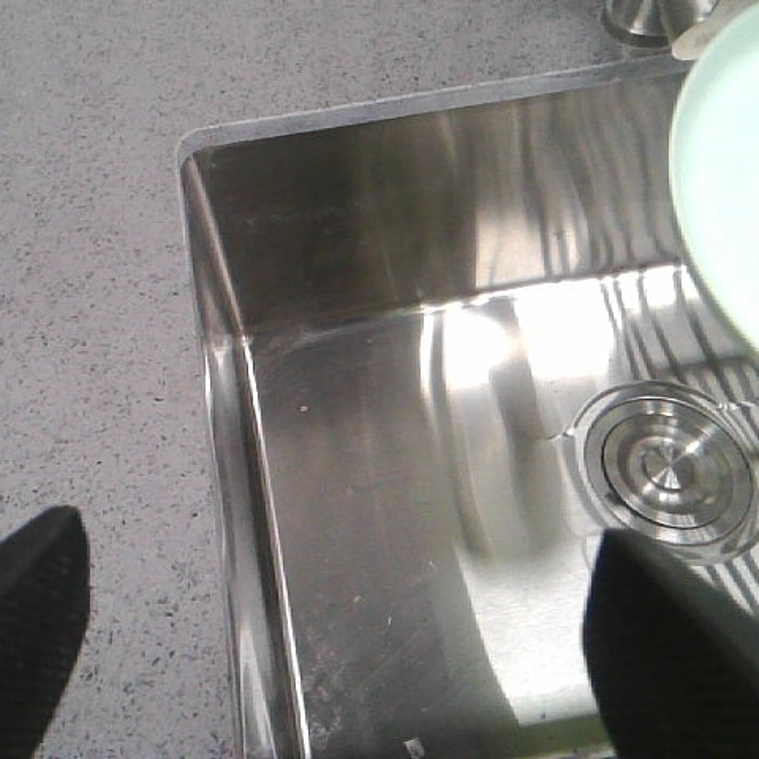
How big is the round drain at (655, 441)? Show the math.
Actual size ≈ 11.4 cm
Endpoints: (634, 386), (695, 544)
Apparent size = √((695 − 634)² + (544 − 386)²) = 169 px
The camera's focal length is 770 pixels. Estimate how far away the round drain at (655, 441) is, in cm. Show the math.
Depth = focal length × actual size / apparent size = 770 × 11.4 / 169 = 51.9 cm
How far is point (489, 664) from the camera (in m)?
0.461
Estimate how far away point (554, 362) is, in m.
0.570
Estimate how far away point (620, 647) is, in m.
0.101
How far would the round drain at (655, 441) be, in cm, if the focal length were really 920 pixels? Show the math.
Depth = focal length × actual size / apparent size = 920 × 11.4 / 169 = 62.1 cm
